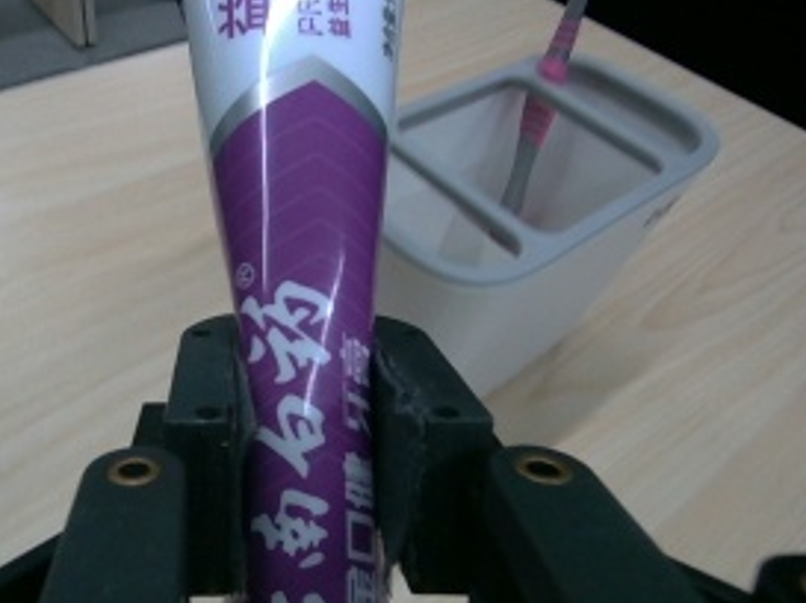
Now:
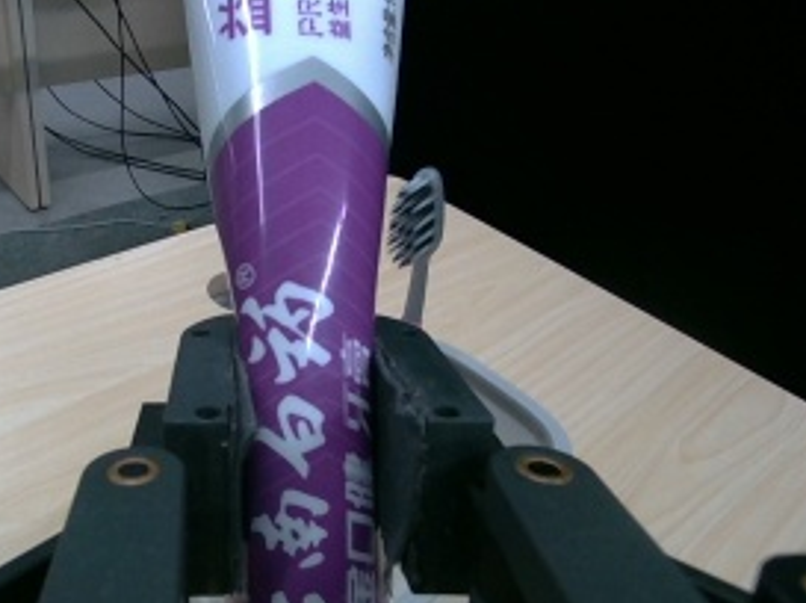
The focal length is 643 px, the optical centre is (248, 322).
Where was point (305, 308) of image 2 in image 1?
moved
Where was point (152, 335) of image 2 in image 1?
hidden
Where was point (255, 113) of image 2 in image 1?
moved
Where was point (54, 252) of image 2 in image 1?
hidden
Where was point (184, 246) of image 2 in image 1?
hidden
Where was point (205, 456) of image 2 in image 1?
on the gripper
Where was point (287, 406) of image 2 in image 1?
moved
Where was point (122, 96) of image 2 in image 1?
out of view
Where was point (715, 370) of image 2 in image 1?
out of view
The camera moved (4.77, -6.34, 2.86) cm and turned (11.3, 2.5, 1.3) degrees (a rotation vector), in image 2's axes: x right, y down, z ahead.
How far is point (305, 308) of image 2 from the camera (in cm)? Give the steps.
Same point in image 1: it moved, so can't triangulate
Depth by eye ≈ 8.2 cm
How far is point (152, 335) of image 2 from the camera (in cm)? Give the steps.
Same point in image 1: hidden, so can't triangulate
Depth by eye ≈ 41.0 cm
